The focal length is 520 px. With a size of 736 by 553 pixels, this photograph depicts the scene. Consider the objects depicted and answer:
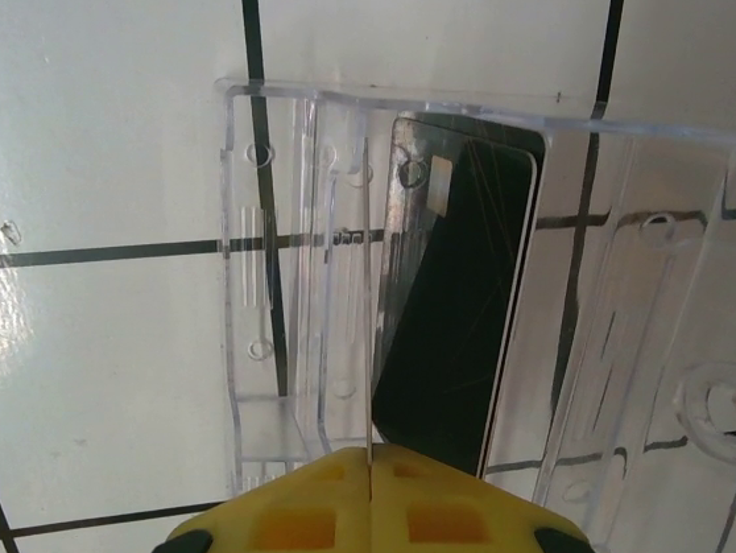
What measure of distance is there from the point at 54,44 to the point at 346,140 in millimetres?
76

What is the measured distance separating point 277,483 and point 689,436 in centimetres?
20.9

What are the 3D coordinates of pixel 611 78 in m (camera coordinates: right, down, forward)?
(0.071, -0.058, 0.153)

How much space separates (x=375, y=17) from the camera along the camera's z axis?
136 millimetres

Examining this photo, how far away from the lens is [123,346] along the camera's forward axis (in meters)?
0.158

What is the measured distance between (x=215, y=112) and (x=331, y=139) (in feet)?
0.104

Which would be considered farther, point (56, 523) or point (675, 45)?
point (56, 523)

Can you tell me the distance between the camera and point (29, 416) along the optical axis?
16.1cm

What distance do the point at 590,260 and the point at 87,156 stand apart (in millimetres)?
156

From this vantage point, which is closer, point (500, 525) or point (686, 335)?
point (500, 525)

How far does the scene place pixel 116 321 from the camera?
154 mm

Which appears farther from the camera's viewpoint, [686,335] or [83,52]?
[686,335]

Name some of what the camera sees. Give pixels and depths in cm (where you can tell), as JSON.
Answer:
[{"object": "white tiled tabletop", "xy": [82, 116], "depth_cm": 13.2}, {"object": "clear ridged plastic tray", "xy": [263, 289]}]

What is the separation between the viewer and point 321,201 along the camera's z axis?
0.151 m

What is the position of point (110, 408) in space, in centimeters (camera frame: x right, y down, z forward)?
(-8.3, 4.3, 16.5)

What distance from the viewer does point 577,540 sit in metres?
0.060

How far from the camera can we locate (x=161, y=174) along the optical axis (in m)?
0.141

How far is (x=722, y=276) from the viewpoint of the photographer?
18.9 centimetres
